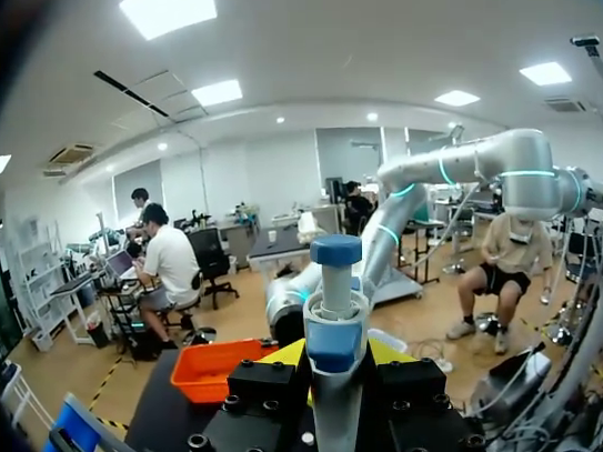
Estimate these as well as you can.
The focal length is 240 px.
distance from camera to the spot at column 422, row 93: 10.1 feet
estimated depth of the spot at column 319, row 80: 9.0 feet
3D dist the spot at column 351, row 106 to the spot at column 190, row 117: 8.6 feet
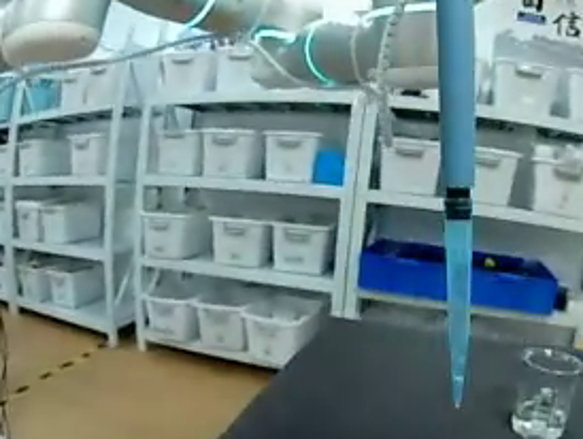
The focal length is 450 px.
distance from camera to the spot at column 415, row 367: 1.8 feet
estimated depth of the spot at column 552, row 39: 6.7 feet
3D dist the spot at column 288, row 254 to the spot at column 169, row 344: 2.8 feet
